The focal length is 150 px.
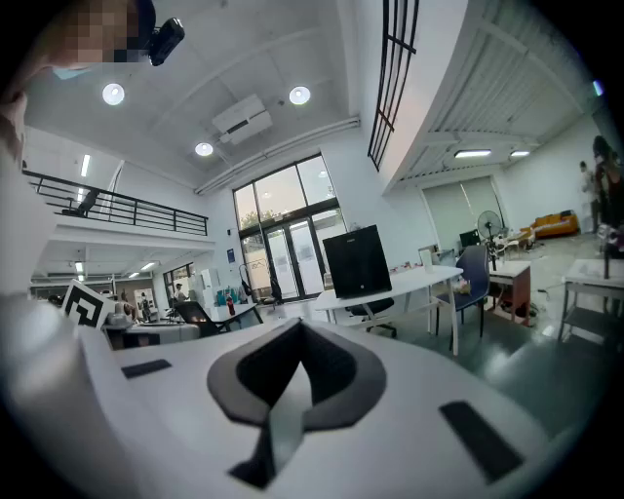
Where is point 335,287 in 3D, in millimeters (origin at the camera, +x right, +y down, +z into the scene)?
(256, 345, 1199)

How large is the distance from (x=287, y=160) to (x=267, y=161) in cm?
72.1

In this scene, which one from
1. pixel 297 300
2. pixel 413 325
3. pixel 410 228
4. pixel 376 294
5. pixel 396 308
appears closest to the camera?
pixel 376 294

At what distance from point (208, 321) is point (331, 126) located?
5812 millimetres

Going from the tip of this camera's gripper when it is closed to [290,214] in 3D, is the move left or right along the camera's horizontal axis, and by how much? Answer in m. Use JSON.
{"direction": "left", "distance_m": 0.518}

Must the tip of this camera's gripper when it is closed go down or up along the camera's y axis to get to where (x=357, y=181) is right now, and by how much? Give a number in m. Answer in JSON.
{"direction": "up", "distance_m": 2.120}

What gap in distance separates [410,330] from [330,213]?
154.80 inches

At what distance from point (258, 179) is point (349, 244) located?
18.258 ft

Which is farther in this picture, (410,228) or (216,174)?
(216,174)

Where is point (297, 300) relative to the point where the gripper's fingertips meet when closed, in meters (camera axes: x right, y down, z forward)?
(-0.247, 1.760, 4.689)

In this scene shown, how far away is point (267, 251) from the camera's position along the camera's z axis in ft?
16.71

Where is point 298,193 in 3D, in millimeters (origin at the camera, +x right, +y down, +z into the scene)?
(-232, -1900, 5038)

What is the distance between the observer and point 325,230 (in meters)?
4.76

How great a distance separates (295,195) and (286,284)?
10.257ft

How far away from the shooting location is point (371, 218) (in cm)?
415.5

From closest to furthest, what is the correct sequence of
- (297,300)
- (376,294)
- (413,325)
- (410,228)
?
(376,294), (413,325), (410,228), (297,300)

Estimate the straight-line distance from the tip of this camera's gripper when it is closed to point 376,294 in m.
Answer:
1.18

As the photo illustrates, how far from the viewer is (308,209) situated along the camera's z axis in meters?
4.83

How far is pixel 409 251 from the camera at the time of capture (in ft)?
12.66

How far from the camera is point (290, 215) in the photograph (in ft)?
16.25

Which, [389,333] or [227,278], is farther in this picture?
[227,278]

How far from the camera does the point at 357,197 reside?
428.5 cm

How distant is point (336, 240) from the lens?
1185mm

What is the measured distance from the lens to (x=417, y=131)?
1.58 m

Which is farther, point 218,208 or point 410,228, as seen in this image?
point 218,208

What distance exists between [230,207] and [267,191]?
5.277 feet

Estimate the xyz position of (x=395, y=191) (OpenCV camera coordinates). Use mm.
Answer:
(2791, -1725, 4000)
